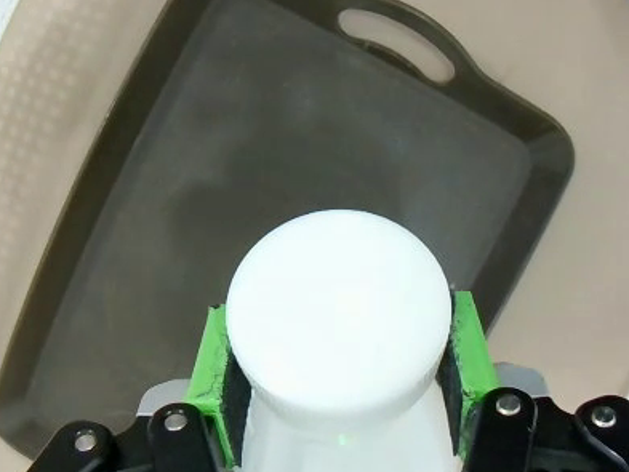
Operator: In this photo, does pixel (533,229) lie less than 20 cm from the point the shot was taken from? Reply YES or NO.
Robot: NO.
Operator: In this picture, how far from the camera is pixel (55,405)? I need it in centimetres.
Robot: 40 cm.
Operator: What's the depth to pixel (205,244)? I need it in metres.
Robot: 0.39 m.
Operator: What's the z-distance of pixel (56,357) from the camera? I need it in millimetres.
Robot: 393 mm.
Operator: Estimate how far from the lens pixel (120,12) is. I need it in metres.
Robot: 0.37 m.
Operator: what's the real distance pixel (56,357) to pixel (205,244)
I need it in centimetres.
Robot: 14 cm.
